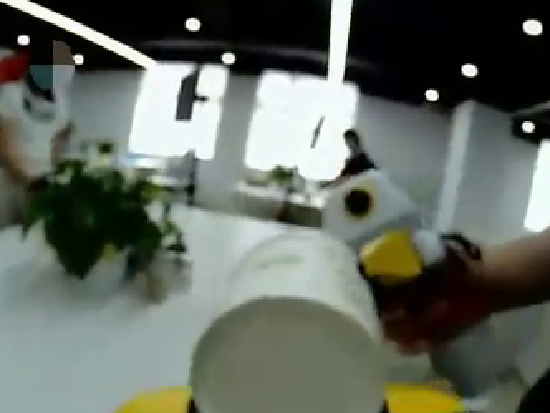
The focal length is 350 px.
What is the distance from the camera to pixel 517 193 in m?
4.393

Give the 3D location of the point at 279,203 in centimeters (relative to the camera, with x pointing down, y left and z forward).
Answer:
(-3.3, -4.2, 347.1)

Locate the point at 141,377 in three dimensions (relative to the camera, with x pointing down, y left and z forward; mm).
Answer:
(275, 221, 500)

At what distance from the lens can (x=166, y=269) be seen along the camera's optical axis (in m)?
0.811

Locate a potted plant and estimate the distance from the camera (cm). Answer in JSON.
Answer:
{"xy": [101, 219], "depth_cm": 68.1}

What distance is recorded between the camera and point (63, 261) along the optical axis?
69.8cm

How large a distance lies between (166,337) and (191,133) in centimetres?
529.1

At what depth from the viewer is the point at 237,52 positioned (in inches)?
199.81

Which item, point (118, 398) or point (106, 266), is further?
point (106, 266)

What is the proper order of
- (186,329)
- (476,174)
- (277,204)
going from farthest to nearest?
(476,174)
(277,204)
(186,329)

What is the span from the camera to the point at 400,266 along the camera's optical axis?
0.159 meters

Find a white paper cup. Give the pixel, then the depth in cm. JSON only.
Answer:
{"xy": [289, 360], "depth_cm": 8.3}

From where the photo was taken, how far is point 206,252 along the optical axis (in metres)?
1.263

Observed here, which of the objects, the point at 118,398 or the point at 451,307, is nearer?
the point at 451,307

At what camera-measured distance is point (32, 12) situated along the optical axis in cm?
289.3

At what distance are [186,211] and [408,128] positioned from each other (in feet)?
14.433

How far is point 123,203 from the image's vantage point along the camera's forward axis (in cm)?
72.3

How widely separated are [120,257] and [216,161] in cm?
493.1

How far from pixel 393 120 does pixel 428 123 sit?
1.933ft
